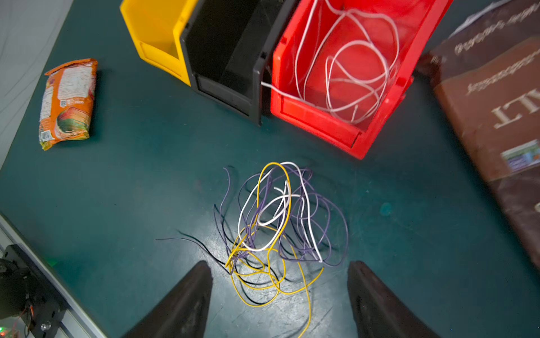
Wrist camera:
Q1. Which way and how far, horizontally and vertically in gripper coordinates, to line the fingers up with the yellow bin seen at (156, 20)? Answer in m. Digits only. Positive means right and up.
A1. [-0.19, 0.14]

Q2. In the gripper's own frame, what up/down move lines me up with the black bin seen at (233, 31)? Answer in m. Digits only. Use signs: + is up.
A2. 0.13

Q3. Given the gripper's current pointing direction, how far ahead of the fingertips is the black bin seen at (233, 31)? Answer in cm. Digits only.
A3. 26

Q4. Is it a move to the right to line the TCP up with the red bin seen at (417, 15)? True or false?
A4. True

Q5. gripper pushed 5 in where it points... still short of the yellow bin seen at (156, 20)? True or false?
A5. True

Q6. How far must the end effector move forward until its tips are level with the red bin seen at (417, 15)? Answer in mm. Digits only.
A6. 217

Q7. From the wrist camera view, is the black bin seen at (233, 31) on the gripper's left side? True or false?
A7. True

